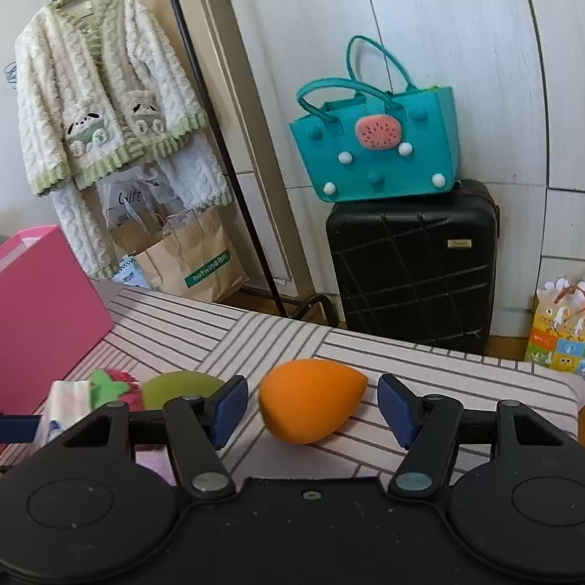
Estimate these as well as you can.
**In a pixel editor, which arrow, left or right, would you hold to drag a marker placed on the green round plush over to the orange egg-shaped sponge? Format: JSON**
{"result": "right"}

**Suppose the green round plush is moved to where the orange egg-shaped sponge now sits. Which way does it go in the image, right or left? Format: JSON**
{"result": "right"}

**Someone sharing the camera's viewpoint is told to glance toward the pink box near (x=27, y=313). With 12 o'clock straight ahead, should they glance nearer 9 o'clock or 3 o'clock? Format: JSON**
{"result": "9 o'clock"}

